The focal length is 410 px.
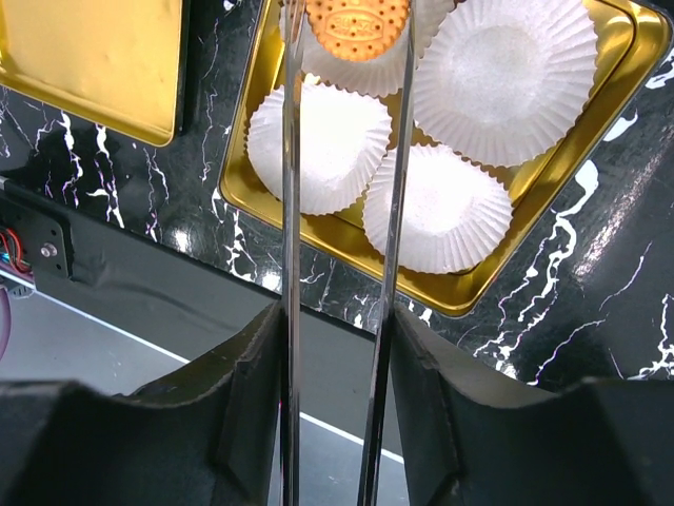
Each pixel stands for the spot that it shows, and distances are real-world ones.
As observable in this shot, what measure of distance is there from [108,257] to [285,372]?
325 mm

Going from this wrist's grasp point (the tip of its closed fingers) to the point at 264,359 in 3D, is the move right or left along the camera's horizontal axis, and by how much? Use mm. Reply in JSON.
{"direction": "left", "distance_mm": 17}

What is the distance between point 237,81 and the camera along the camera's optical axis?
0.887 ft

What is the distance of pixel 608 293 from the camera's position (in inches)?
10.45

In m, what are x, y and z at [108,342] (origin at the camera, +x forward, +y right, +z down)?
(0.449, -0.255, 0.093)

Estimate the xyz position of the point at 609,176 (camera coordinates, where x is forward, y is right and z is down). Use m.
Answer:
(0.233, 0.153, -0.046)

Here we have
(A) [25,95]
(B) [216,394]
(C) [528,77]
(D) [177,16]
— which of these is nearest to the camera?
(B) [216,394]

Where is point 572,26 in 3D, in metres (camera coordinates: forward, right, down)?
(0.183, 0.104, -0.103)

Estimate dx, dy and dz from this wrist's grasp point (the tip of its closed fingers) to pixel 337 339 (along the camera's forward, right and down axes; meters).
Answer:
(0.201, -0.001, 0.050)

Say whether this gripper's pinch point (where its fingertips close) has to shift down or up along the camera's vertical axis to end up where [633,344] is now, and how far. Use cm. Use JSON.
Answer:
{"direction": "down", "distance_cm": 3.9}

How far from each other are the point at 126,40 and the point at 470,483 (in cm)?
32.7

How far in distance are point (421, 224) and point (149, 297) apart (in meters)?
0.280

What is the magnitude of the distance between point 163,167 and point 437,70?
0.221 meters

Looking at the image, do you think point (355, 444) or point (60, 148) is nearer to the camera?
point (60, 148)

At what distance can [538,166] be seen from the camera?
9.05 inches

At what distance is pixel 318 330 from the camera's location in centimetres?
35.2

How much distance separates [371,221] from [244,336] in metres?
0.161

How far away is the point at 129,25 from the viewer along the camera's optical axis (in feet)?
0.894

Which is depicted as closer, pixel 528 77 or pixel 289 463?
pixel 289 463

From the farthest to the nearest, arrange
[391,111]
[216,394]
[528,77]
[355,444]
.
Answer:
[355,444] > [391,111] > [528,77] > [216,394]

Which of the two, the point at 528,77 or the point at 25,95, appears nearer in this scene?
the point at 528,77

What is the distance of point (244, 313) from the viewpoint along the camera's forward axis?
0.368m

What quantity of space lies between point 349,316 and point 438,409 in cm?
26.5

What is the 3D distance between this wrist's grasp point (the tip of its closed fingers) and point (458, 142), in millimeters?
124

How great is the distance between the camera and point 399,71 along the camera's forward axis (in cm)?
21.6

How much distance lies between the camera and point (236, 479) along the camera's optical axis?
7.8cm

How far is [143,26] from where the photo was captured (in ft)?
0.886
